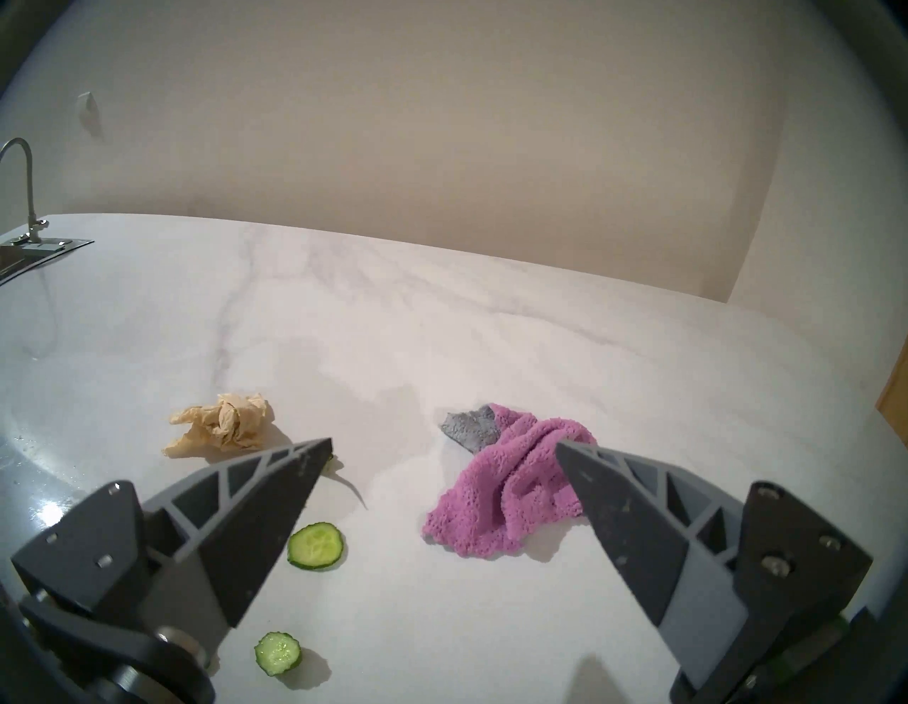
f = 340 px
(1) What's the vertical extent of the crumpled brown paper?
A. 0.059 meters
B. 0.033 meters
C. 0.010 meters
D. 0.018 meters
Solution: B.
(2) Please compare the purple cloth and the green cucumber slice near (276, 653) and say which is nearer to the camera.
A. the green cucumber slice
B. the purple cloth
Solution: A.
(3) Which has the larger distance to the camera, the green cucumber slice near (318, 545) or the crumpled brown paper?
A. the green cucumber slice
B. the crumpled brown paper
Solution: B.
